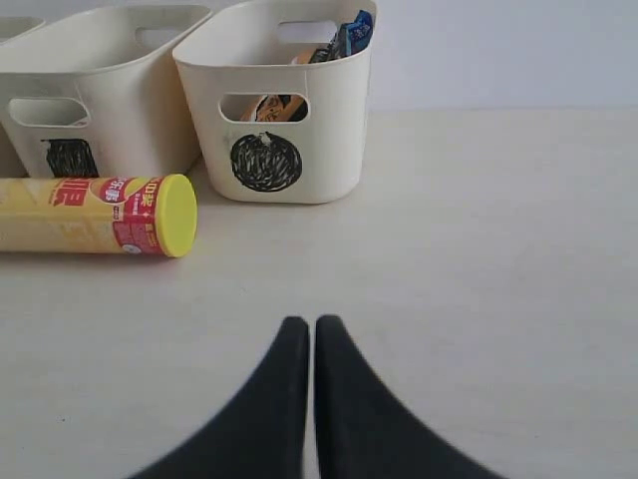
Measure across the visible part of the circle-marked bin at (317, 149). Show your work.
Actual size: about 16.0 cm
Edges: (188, 101), (366, 101)
Apparent size = 366 - 188 = 178 px
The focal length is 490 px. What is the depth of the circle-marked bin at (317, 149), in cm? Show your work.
Distance from the camera = focal length * actual size / apparent size = 490 * 16.0 / 178 = 44.0 cm
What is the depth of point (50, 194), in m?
0.421
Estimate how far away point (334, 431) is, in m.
0.071
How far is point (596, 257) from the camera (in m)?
0.397
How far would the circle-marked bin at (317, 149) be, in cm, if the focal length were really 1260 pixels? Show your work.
Distance from the camera = focal length * actual size / apparent size = 1260 * 16.0 / 178 = 113.3 cm
